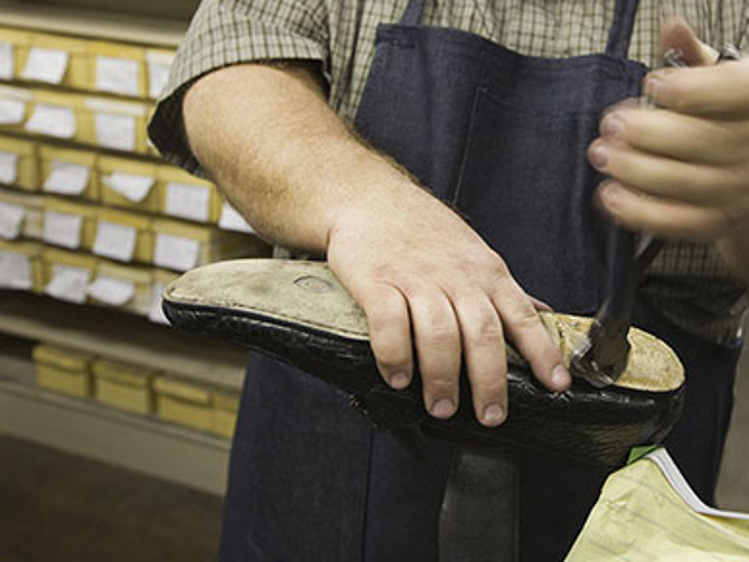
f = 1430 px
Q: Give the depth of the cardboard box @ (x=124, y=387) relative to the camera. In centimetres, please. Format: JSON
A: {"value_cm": 277.6}
